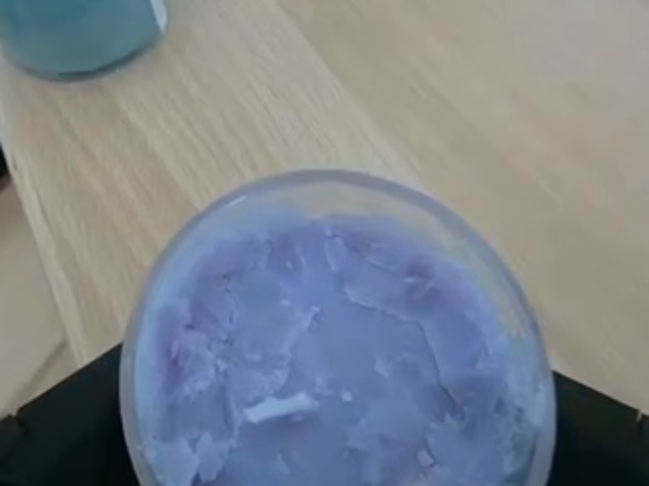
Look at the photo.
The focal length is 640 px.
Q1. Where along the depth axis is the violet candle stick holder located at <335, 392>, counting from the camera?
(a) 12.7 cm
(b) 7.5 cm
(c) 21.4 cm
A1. (b)

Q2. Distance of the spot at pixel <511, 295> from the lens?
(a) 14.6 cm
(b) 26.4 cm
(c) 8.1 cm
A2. (c)

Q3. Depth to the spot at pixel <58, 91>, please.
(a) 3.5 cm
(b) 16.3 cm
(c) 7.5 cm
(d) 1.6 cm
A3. (b)

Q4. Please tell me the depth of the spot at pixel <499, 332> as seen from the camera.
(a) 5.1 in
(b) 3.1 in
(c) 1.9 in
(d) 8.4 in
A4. (b)

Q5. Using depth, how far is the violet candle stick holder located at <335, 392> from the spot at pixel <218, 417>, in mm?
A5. 14 mm

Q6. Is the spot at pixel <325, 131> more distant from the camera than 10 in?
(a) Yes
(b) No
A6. (b)

